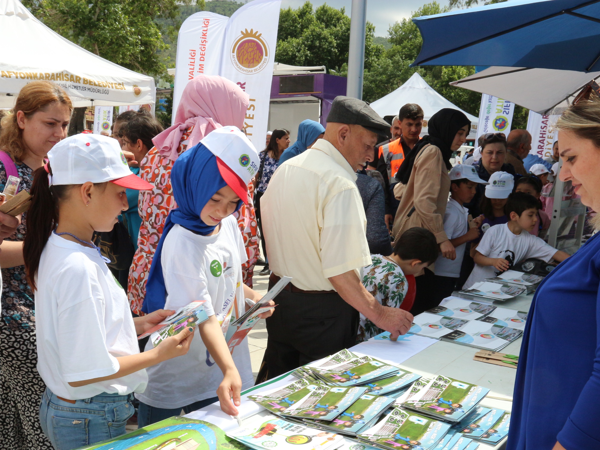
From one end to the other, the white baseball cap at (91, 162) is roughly 24 centimetres.
